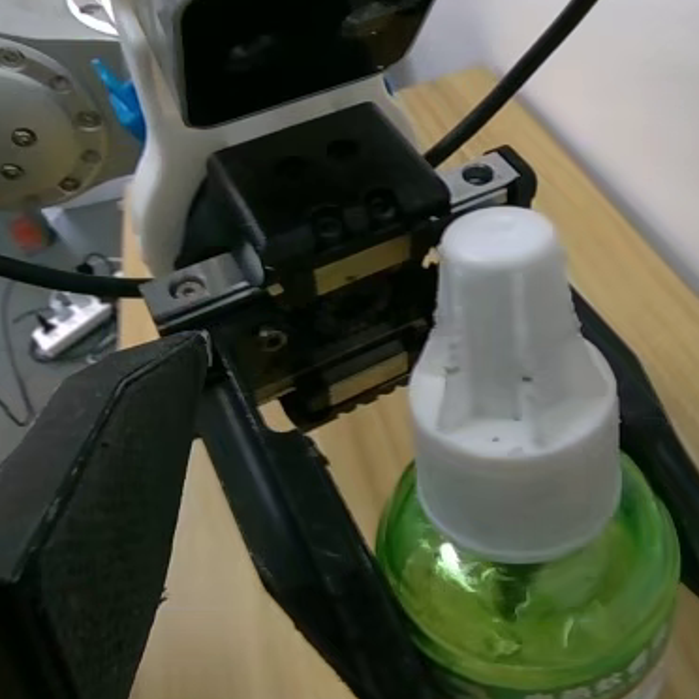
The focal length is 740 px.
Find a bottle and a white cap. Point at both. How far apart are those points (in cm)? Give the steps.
Bottle: pixel (528, 543), depth ≈ 9.9 cm
White cap: pixel (512, 393), depth ≈ 9.2 cm
Offset in the image plane ≈ 2.2 cm
Depth offset = 9.9 - 9.2 = 0.7 cm
Distance = √(offset in the image plane² + depth offset²) = √(2.2² + 0.7²) = 2.3 cm
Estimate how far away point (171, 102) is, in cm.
12.8
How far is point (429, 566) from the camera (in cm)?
10.7
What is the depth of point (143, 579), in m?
0.074
